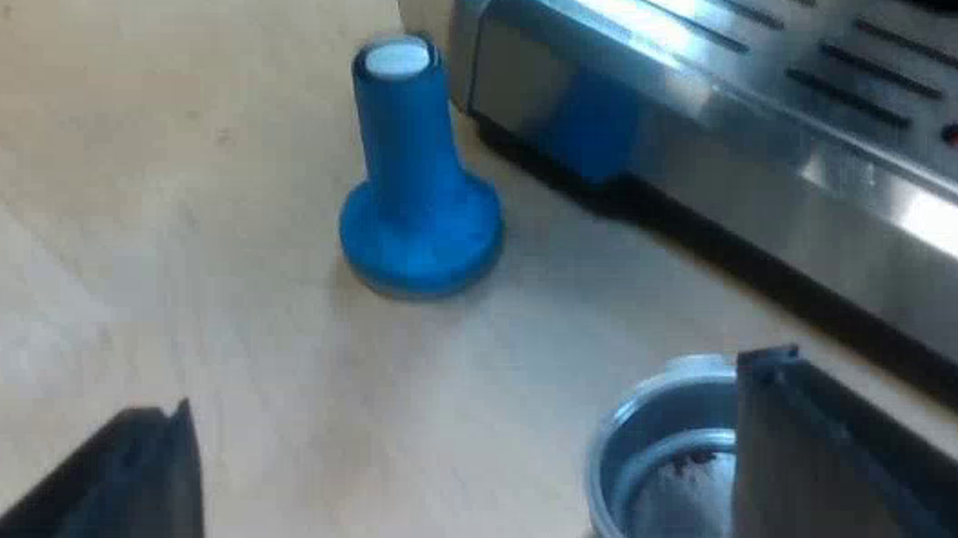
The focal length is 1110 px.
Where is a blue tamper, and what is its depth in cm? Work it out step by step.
Pixel: (422, 222)
Endpoints: (420, 39), (420, 295)
Size in pixels = 295 - 39 = 256 px
Real size ≈ 7.4 cm
Depth = focal length · real size / size in pixels = 1110 · 7.4 / 256 = 32.1 cm
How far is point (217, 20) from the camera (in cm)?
45.7
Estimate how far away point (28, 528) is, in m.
0.084
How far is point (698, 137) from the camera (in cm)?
29.9
